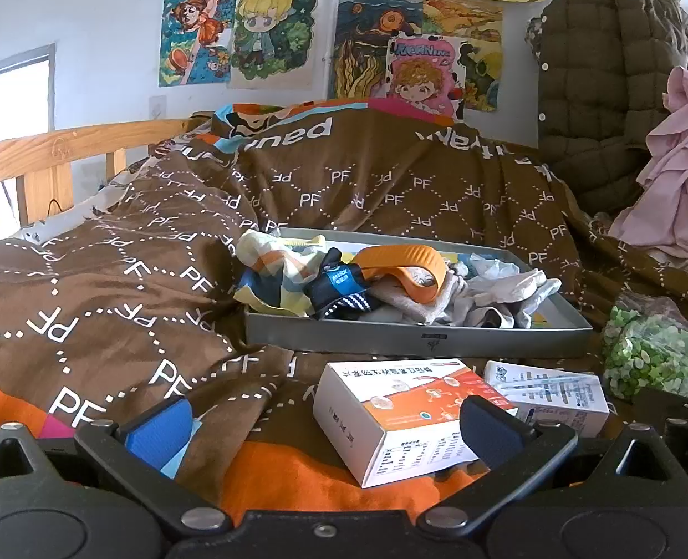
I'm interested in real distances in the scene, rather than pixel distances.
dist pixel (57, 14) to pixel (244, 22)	79.3 centimetres
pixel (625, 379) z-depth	32.7 centimetres
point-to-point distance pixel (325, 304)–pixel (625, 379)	30.1 centimetres
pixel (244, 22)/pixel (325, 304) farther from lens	pixel (244, 22)
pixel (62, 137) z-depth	51.1 centimetres
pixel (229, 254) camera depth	47.0 centimetres
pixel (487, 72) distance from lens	113.0 centimetres
